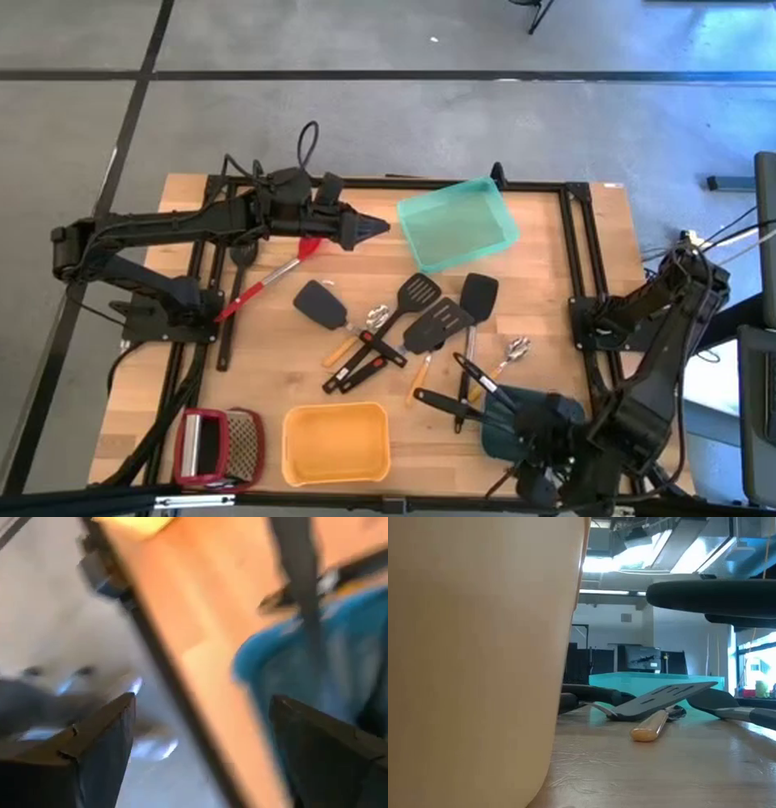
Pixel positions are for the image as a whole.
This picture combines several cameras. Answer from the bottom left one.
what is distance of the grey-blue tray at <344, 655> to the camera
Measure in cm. 25.5 cm
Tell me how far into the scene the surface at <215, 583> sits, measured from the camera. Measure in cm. 30.4 cm
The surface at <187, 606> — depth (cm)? 31.5 cm
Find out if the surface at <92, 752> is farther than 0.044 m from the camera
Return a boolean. true
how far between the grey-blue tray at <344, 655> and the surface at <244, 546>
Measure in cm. 15.5 cm
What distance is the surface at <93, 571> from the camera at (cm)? 29.3 cm
